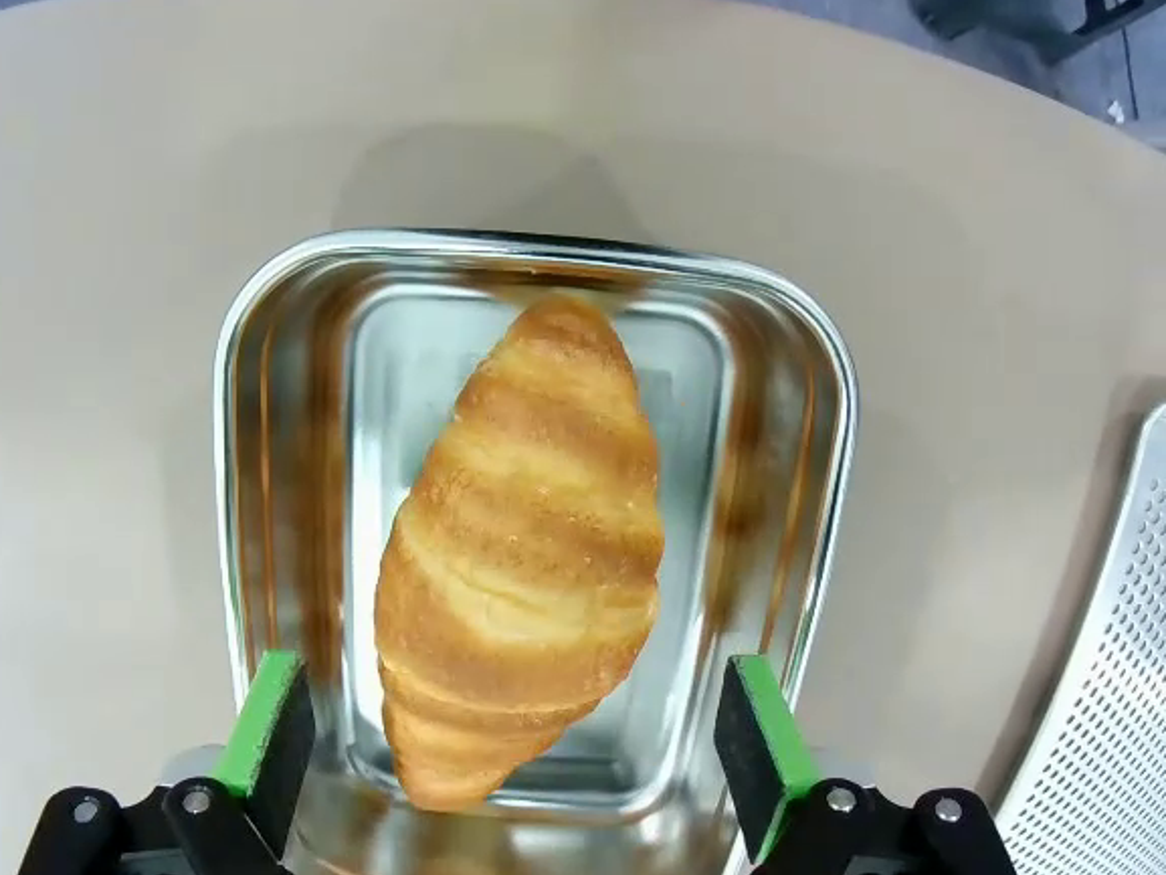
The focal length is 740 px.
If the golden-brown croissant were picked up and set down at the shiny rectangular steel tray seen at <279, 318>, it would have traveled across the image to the left.
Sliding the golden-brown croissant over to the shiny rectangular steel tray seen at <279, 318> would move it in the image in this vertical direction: up.
